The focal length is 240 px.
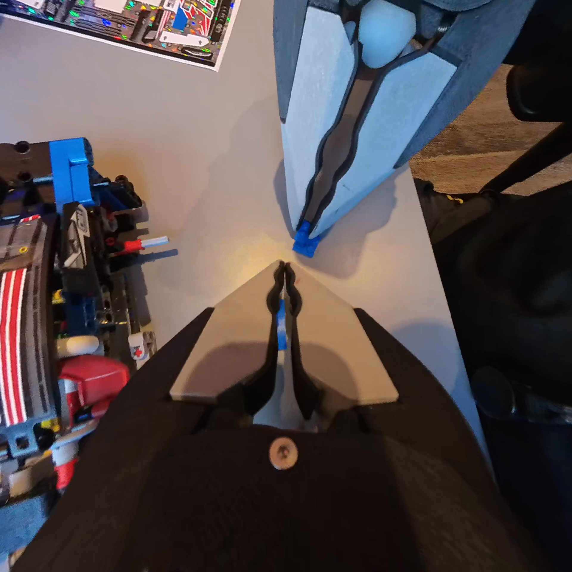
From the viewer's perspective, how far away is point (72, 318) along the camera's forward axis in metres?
0.109

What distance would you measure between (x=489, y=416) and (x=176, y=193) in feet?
0.854

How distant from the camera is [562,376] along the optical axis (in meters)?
0.130

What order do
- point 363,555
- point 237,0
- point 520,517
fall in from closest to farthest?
point 363,555, point 520,517, point 237,0

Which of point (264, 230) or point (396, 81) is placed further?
point (264, 230)

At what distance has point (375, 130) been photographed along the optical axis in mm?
113

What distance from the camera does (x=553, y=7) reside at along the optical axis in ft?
0.518

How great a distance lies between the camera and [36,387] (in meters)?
0.084

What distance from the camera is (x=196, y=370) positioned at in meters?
0.071

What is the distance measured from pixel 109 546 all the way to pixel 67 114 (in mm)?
255

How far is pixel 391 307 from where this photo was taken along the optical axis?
175 millimetres

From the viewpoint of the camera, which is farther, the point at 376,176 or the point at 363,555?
the point at 376,176

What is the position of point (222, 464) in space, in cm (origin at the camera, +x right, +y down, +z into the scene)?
(-1.3, 3.6, 4.8)

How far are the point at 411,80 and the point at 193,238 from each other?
14.6cm

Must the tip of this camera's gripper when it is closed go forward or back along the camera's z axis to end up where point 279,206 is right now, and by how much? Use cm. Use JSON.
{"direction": "forward", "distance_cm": 2.8}

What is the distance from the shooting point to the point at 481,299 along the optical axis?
6.89 inches

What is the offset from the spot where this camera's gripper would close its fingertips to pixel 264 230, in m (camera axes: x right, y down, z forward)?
(-0.016, -0.026, 0.024)

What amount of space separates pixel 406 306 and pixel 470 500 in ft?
0.468

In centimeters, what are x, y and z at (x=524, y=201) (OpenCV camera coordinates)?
(21.6, -7.7, 21.8)

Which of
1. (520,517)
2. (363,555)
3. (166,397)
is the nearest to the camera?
(363,555)

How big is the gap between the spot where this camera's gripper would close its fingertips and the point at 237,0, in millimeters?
244

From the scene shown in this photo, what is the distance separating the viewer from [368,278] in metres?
0.177

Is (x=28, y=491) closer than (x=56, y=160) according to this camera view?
Yes

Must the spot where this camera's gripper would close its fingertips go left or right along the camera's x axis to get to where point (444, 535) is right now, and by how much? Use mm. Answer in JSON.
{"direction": "right", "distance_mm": 27}

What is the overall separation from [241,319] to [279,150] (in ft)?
0.510

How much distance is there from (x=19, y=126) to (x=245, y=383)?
251mm

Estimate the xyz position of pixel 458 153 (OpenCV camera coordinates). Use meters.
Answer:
(0.742, -0.571, 1.035)
